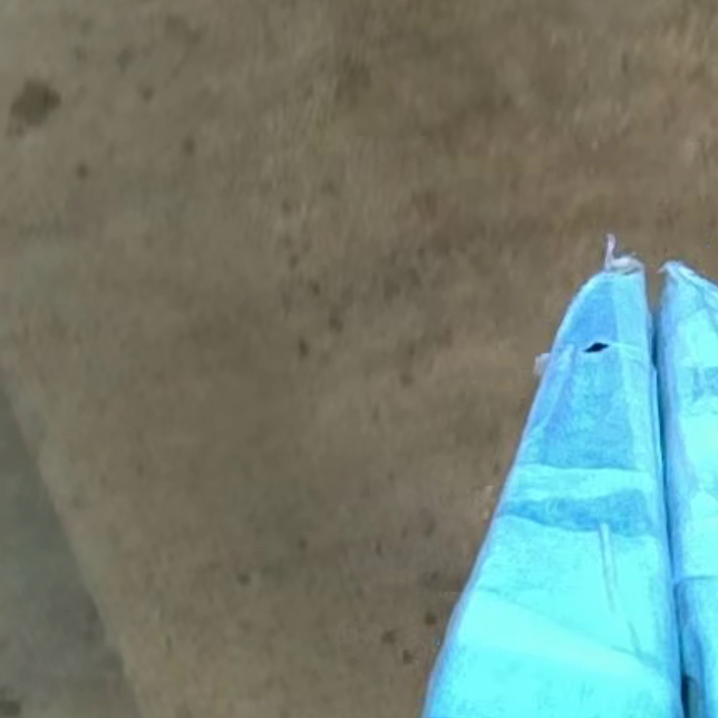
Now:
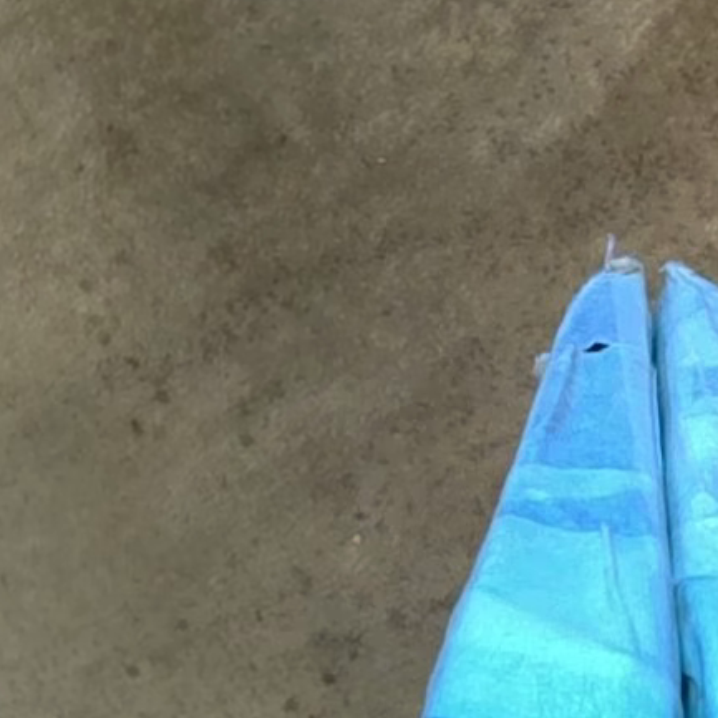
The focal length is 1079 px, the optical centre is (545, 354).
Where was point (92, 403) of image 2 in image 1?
[266, 317]
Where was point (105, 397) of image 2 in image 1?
[280, 313]
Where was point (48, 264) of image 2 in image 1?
[256, 178]
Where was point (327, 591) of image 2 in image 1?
[448, 534]
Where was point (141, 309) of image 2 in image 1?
[335, 237]
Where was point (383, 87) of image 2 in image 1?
[611, 74]
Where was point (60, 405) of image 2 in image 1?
[235, 313]
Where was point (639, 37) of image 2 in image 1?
out of view
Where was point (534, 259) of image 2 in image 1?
[713, 260]
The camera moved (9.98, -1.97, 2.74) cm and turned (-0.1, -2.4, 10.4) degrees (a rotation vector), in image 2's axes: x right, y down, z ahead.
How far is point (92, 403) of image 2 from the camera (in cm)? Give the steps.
In image 1: (266, 317)
Lens distortion: small
Without the rotation = (266, 317) rotated by (0.1, 2.4, -10.4) degrees = (311, 362)
Disparity in x = 311 − 92 = 219 px
Pixels from centre = 311 − 545 = -234 px
Depth = (focal length × move right − pixels from centre × move ahead) / disparity = (1079 × 9.98 − (-234) × 2.74) / 219 = (10768.42 − (-641.16)) / 219 = 11409.58 / 219 = 52.1 cm
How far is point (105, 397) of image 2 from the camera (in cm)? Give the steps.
In image 1: (280, 313)
Lens distortion: small
Without the rotation = (280, 313) rotated by (0.1, 2.4, -10.4) degrees = (324, 356)
Disparity in x = 324 − 105 = 219 px
Pixels from centre = 324 − 545 = -221 px
Depth = (focal length × move right − pixels from centre × move ahead) / disparity = (1079 × 9.98 − (-221) × 2.74) / 219 = (10768.42 − (-605.54)) / 219 = 11373.96 / 219 = 51.9 cm
